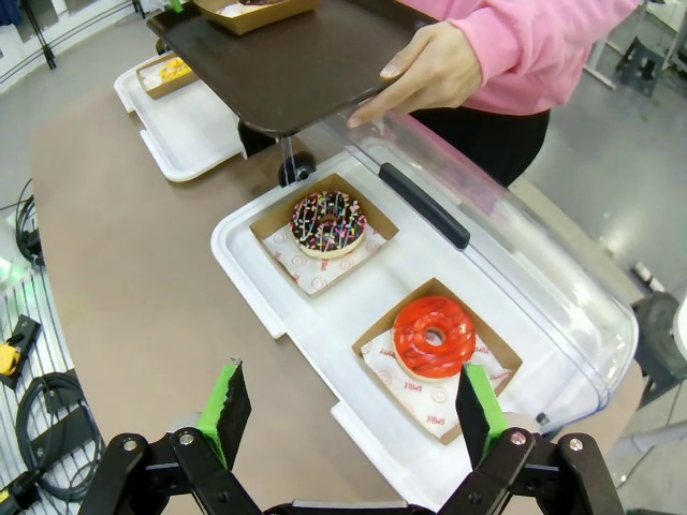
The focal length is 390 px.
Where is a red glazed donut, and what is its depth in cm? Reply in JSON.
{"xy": [440, 315], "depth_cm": 40.8}
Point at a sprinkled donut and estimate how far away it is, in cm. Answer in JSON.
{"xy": [327, 220], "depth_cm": 47.7}
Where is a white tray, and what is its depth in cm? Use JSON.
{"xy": [189, 134], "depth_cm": 61.9}
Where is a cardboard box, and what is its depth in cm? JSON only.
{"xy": [509, 359], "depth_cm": 39.8}
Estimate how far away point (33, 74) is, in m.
2.286
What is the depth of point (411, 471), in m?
0.359
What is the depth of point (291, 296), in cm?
46.2
